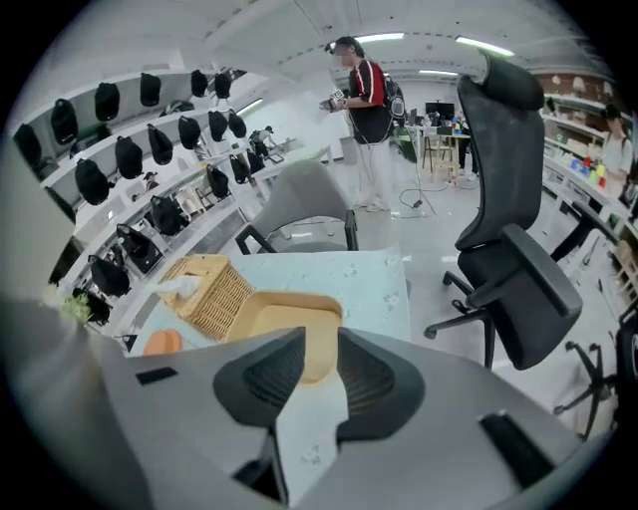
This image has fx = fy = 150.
> Could you estimate how far point x=349, y=233 is from the camera?
(A) 450 mm
(B) 728 mm
A
> Find which of point x=388, y=134 and point x=419, y=150 lies farther from the camera.
(A) point x=419, y=150
(B) point x=388, y=134
A
> how much further is point x=251, y=278 than point x=403, y=294 from the cam
(A) 88 mm
(B) 180 mm
(C) 126 mm
C
> Camera-to-point x=247, y=291 range?
(A) 284 mm
(B) 615 mm
A
